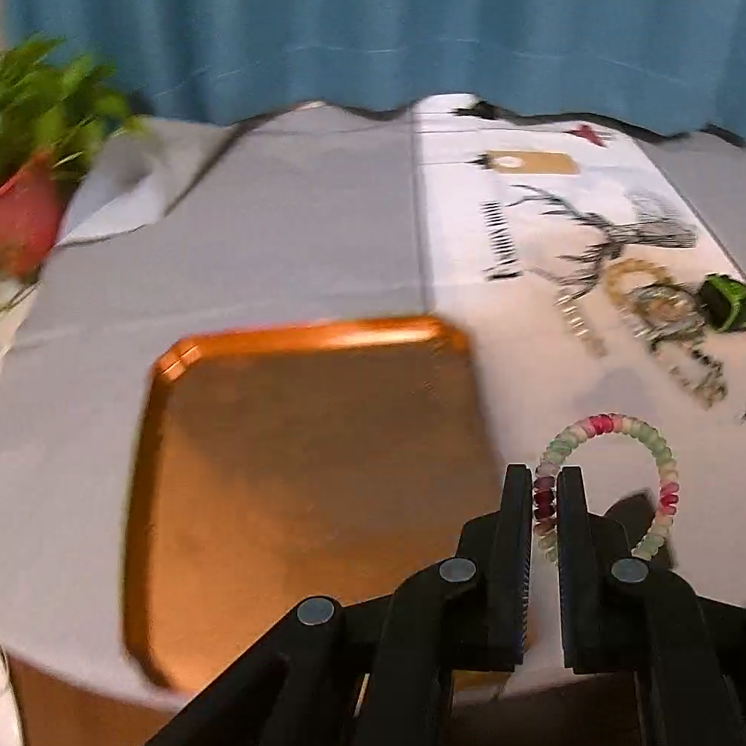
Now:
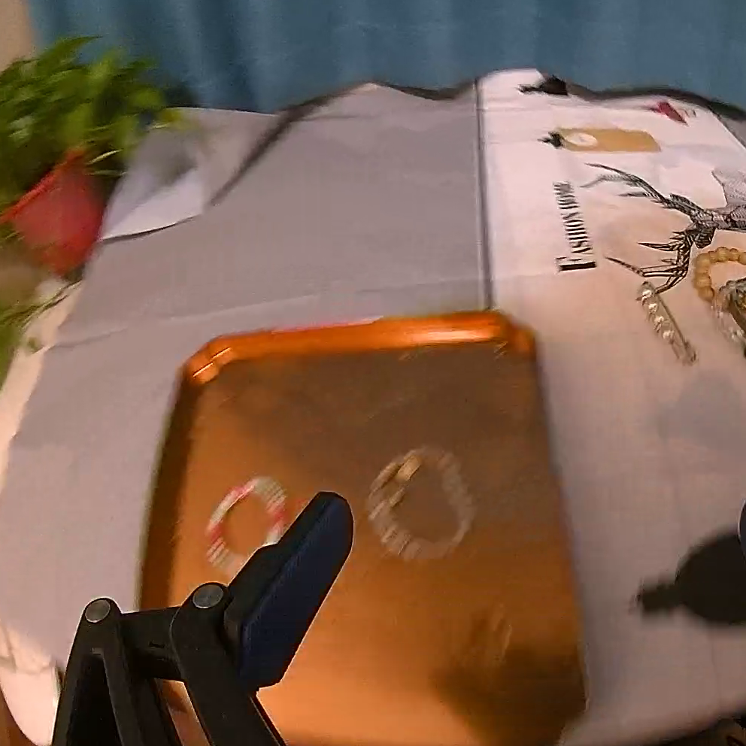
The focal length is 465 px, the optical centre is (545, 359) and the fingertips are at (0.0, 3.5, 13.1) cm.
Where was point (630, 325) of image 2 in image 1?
[551, 325]
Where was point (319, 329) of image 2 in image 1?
[278, 329]
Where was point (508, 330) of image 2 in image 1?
[446, 331]
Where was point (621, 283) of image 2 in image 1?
[542, 289]
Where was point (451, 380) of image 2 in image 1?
[396, 376]
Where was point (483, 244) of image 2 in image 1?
[420, 255]
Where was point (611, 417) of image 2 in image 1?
[535, 405]
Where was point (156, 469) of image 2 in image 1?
[132, 464]
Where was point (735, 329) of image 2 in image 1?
[642, 327]
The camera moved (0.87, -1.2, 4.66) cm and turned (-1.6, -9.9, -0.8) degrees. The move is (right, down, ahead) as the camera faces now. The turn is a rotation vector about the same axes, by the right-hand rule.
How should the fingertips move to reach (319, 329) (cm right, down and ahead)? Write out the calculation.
Same point in image 1: (278, 329)
Lens distortion: too large to triangulate
Estimated depth ~ 28.0 cm
Right of the camera ~ -14.8 cm
Down from the camera ~ -2.0 cm
From the fingertips = (right, down, depth) - fingertips = (-14.8, -2.0, 28.0) - (0.0, 3.5, 13.1) = (-14.8, -5.5, 14.9) cm
Is that point where the fingertips would close? no
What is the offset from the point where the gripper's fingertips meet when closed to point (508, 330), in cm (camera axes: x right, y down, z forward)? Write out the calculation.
Same point in image 1: (446, 331)
Lens distortion: too large to triangulate
Estimated depth ~ 28.6 cm
Right of the camera = (x - centre x) * depth / focal length = (508 - 545) * 28.6 / 465 = -2.3 cm
Down from the camera = (y - centre y) * depth / focal length = (330 - 359) * 28.6 / 465 = -1.8 cm
From the fingertips = (right, down, depth) - fingertips = (-2.3, -1.8, 28.6) - (0.0, 3.5, 13.1) = (-2.3, -5.3, 15.5) cm
Is that point where the fingertips would close? no
